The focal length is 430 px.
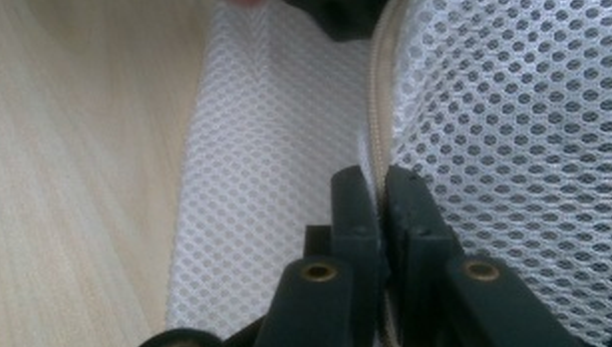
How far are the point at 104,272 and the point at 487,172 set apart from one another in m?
0.138

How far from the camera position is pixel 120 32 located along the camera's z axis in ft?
0.598

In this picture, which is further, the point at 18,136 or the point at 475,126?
the point at 18,136

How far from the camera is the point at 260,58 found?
17.2cm

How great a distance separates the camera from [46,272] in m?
0.163

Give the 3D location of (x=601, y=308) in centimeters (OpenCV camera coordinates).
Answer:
(8.2, 3.7, 11.4)

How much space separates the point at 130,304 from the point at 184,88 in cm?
8.4

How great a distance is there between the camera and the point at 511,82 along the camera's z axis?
12.4 centimetres

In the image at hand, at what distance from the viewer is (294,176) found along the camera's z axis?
162 mm

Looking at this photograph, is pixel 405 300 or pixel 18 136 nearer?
pixel 405 300

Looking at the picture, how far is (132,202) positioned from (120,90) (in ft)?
0.150

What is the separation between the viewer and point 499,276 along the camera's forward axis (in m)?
0.066

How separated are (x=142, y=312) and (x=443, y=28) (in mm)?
139

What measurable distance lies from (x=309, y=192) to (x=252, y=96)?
0.145 feet

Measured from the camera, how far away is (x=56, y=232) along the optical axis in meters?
0.166

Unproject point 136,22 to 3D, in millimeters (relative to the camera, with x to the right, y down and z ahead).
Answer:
(-70, -62, 183)

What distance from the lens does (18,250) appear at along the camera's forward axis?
0.165 metres

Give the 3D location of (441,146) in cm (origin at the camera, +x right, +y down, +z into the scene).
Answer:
(4.1, -0.8, 12.8)

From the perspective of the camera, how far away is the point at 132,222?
0.546ft

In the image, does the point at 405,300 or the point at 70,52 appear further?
the point at 70,52

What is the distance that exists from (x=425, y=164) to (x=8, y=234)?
153mm

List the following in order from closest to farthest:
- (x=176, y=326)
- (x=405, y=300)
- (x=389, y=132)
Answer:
(x=405, y=300) → (x=389, y=132) → (x=176, y=326)

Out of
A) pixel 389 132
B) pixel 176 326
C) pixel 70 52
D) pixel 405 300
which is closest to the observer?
pixel 405 300
